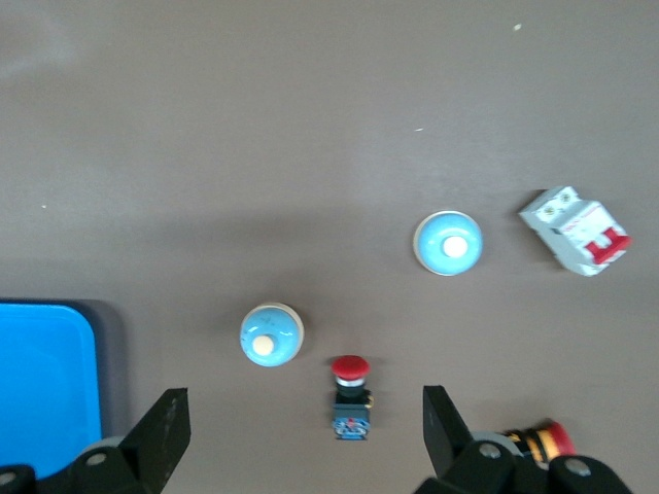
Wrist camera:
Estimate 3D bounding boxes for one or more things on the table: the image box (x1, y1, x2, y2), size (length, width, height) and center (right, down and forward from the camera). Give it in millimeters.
- white circuit breaker: [519, 186, 632, 276]; [76, 44, 70]; [213, -17, 351] mm
- blue round knob: [414, 211, 483, 276]; [58, 57, 40]; [111, -4, 377] mm
- blue round knob: [240, 303, 304, 366]; [58, 54, 43]; [-56, 85, 400] mm

